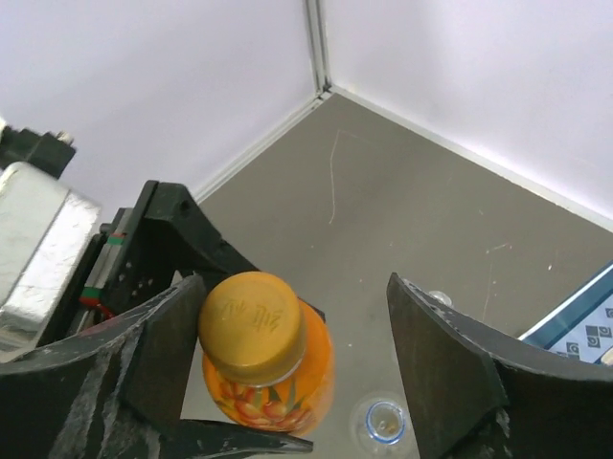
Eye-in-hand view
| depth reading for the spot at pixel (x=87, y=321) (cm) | 13.6 |
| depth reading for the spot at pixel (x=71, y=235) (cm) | 9.5 |
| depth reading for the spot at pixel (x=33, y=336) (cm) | 8.5 |
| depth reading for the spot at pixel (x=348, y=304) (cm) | 59.6 |
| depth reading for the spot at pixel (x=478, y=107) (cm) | 66.3 |
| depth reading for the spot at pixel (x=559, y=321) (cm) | 53.5 |
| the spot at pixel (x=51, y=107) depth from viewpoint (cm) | 53.8 |
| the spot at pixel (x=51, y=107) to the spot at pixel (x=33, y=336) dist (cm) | 58.5 |
